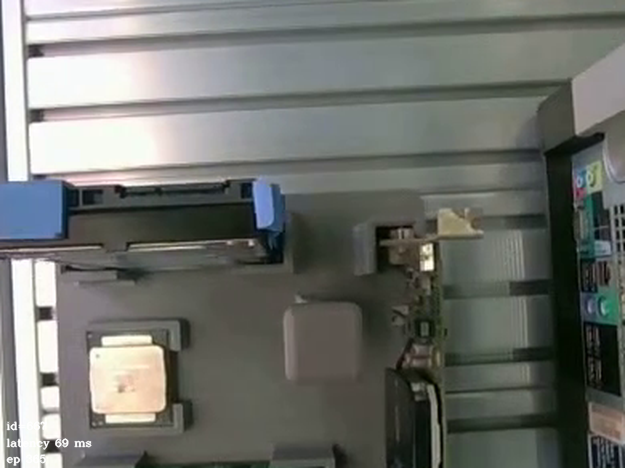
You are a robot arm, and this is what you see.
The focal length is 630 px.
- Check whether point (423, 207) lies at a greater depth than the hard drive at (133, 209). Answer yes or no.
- yes
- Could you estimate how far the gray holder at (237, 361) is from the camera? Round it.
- Roughly 36 cm.
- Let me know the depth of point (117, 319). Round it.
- It's about 36 cm away.
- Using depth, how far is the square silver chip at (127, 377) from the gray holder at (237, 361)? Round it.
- I'd say 6 cm.
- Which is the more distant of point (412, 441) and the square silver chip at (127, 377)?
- The square silver chip at (127, 377), it's more distant.
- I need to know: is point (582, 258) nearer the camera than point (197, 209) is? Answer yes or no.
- no
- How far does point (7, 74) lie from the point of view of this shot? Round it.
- 38 cm, roughly.
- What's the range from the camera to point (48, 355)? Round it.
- 37 cm, roughly.
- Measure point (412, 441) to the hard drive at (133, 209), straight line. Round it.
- Somewhere around 17 cm.
